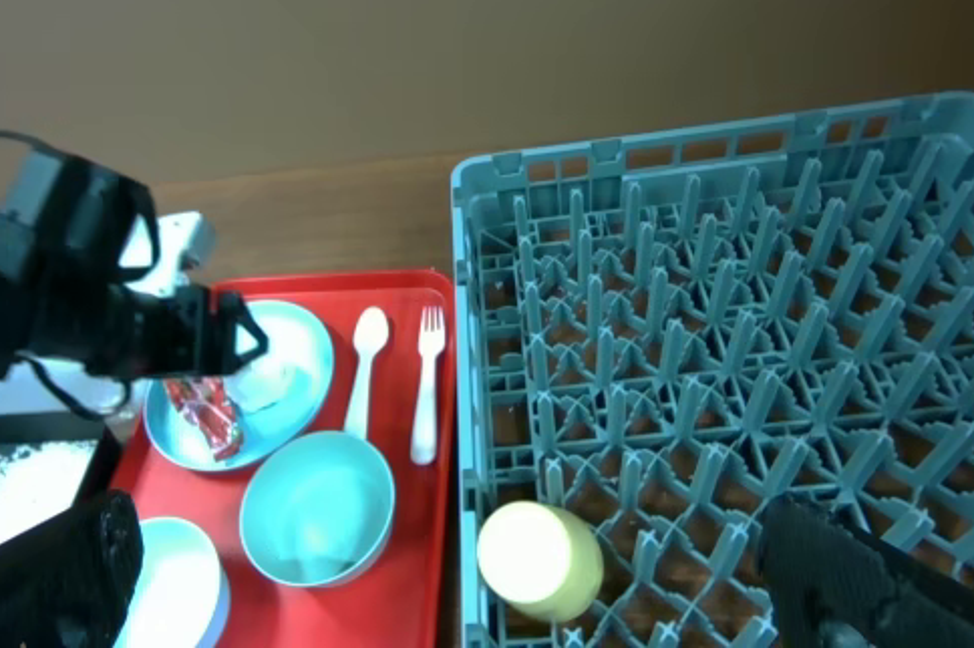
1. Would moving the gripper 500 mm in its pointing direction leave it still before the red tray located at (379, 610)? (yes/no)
no
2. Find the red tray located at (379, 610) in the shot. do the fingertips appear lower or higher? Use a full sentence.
In the shot, the fingertips appear higher than the red tray located at (379, 610).
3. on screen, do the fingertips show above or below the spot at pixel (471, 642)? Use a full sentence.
In the picture, the fingertips are above the spot at pixel (471, 642).
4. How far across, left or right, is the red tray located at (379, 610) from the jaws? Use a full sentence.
The left/right displacement of the red tray located at (379, 610) relative to the tool tip is 53 mm to the left.
